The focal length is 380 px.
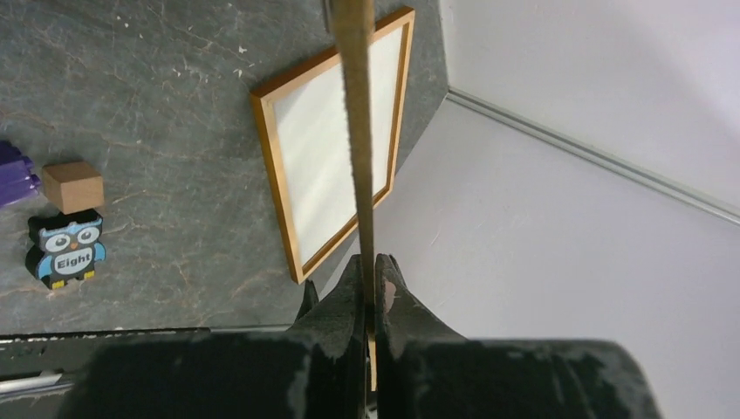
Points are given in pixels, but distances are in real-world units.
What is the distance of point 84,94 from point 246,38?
16.5cm

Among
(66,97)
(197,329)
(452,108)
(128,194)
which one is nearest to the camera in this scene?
(66,97)

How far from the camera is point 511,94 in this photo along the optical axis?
89.1cm

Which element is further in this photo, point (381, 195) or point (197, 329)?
point (381, 195)

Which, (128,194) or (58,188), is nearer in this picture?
(58,188)

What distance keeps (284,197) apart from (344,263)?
1.397 ft

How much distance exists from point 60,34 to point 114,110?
2.67 inches

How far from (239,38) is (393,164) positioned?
0.521 meters

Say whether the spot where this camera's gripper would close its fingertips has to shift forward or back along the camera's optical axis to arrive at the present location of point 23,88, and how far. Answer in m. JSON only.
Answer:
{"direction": "forward", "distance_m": 0.117}

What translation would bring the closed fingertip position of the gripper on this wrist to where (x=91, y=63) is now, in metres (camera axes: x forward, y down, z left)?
(0.144, -0.135, 0.222)

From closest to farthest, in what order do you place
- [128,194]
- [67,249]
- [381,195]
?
1. [67,249]
2. [128,194]
3. [381,195]

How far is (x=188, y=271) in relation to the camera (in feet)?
1.647

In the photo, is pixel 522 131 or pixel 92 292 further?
pixel 522 131

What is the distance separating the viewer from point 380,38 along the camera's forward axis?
588 mm

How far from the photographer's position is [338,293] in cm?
9.7

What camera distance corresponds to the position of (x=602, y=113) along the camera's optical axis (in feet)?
2.533

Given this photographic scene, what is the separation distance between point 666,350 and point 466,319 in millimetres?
406

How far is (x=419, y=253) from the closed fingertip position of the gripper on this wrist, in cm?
80.9

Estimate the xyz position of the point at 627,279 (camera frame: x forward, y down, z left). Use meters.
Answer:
(0.825, 0.152, -0.556)

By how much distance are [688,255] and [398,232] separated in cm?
64.1

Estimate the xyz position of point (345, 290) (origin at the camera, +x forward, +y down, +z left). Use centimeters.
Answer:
(10.0, 2.1, 0.8)

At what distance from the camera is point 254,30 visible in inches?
15.82

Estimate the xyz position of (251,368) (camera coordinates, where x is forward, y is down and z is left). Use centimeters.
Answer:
(3.2, 1.3, 1.0)

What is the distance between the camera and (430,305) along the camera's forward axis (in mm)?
910

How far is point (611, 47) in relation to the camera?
0.620 m

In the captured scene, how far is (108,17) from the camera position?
28.8 centimetres

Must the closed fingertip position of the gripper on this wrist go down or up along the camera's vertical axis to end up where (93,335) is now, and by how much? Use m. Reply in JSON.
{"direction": "down", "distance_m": 0.123}
